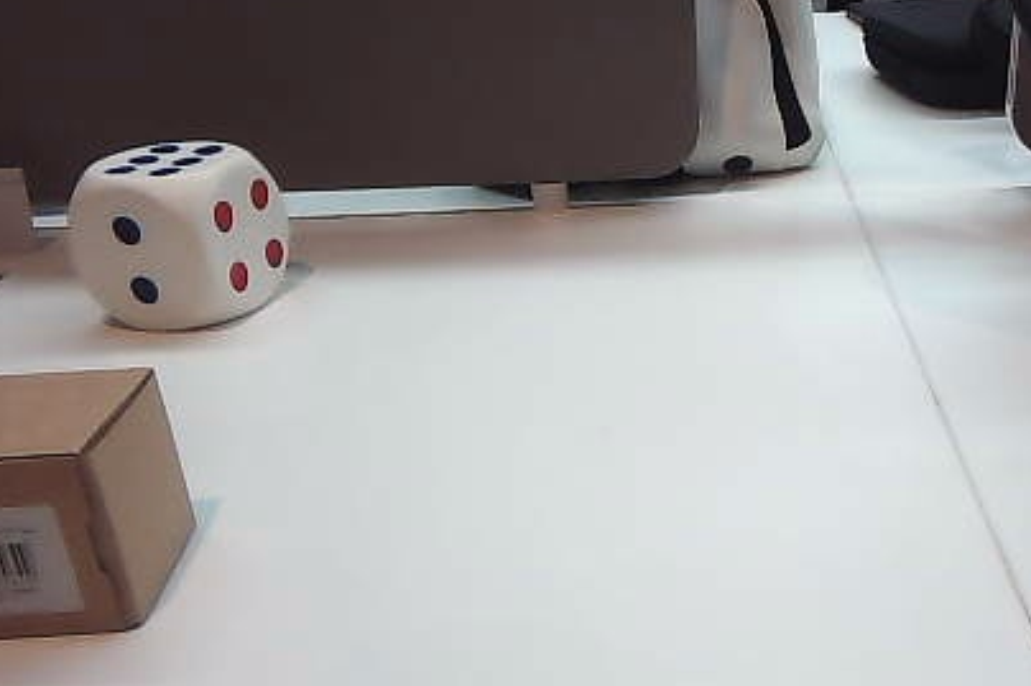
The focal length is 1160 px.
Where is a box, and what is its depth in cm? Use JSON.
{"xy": [26, 511], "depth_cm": 36.5}
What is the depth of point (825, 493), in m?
0.446
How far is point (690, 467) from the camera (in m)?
0.466
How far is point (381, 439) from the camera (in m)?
0.499
